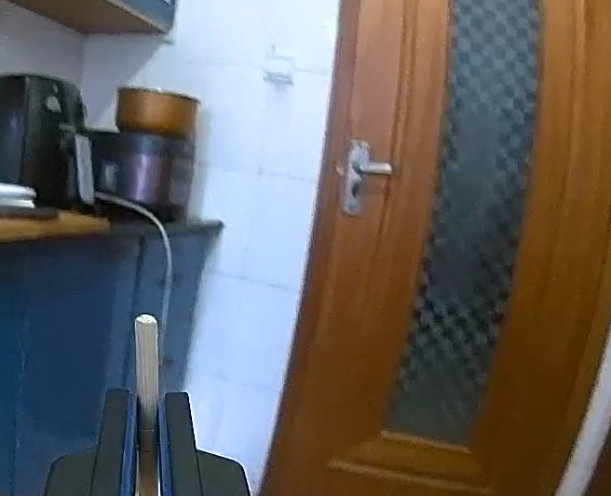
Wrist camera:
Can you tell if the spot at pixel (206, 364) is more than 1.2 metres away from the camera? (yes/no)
Yes.
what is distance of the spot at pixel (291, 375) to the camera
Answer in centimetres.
Approximately 153.0 centimetres.
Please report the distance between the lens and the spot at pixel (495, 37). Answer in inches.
54.5 inches, roughly.
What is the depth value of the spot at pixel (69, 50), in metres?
Roughly 1.577 metres.
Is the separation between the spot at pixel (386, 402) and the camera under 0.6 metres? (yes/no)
No.
